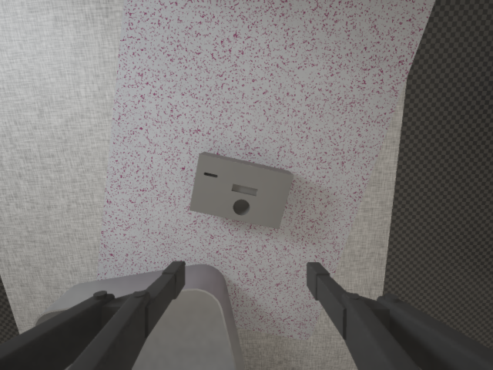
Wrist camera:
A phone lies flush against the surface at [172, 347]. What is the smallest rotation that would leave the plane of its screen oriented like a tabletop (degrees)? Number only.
0
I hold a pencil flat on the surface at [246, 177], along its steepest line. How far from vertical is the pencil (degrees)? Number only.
90
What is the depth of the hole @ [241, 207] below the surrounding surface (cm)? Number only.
2.1
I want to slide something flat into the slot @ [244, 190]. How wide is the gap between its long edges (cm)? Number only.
1.1
